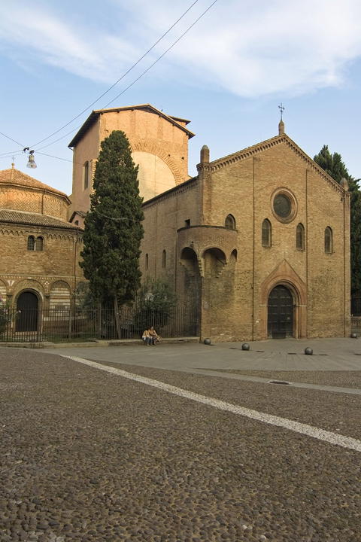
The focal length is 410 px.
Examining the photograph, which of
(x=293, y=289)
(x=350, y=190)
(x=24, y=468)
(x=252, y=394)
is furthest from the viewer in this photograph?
(x=350, y=190)

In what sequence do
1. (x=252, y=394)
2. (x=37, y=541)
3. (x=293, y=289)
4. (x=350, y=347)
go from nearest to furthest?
(x=37, y=541) → (x=252, y=394) → (x=350, y=347) → (x=293, y=289)

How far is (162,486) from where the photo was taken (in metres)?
3.46

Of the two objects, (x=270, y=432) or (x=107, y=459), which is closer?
(x=107, y=459)

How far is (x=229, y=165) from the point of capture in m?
22.2

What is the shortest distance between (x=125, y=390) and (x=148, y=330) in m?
11.1

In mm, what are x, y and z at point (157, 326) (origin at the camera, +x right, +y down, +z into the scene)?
(-1152, 2777, 20547)

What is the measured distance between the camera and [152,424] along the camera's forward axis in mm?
5336

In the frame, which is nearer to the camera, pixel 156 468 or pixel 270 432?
pixel 156 468

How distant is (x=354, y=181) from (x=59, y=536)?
3656 centimetres

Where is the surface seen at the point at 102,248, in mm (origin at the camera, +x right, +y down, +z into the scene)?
(-3785, -1079, 19891)

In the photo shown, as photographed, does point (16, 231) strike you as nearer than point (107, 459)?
No

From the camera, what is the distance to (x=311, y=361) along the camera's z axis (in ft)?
47.3

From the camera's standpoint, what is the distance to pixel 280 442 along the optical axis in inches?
187

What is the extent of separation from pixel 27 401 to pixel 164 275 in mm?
19025

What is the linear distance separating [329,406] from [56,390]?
4810 mm

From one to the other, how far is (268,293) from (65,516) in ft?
69.7

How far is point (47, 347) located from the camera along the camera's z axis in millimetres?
17172

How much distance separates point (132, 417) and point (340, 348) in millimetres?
16032

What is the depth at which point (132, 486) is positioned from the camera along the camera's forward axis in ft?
11.3

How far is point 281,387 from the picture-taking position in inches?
346

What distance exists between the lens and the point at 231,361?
13.9 meters

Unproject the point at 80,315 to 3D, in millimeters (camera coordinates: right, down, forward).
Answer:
(-5627, 2466, 22922)
